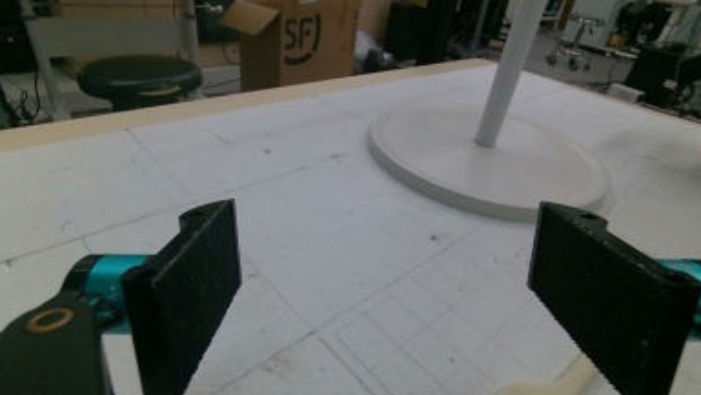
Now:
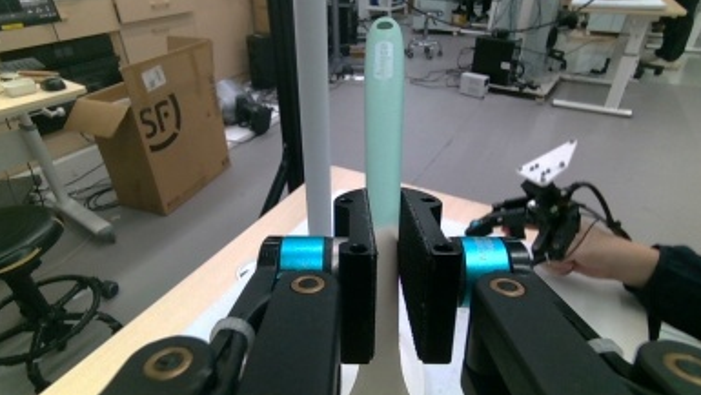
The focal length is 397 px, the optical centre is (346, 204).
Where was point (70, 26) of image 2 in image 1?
out of view
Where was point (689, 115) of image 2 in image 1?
out of view
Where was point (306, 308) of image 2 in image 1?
on the gripper
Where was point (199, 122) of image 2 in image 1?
[333, 53]
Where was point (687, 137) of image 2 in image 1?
out of view
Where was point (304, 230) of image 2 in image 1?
[456, 76]
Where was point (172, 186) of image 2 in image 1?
hidden
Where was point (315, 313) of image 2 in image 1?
on the gripper
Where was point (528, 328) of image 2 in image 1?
on the gripper
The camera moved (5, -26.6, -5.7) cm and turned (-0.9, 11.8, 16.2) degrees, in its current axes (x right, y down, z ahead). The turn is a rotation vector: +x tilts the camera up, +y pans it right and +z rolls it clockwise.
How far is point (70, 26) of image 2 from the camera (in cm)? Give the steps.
Same point in image 1: out of view, so can't triangulate
Estimated depth ~ 207.2 cm
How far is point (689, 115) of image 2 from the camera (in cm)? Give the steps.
Same point in image 1: out of view, so can't triangulate
Estimated depth ~ 269.0 cm
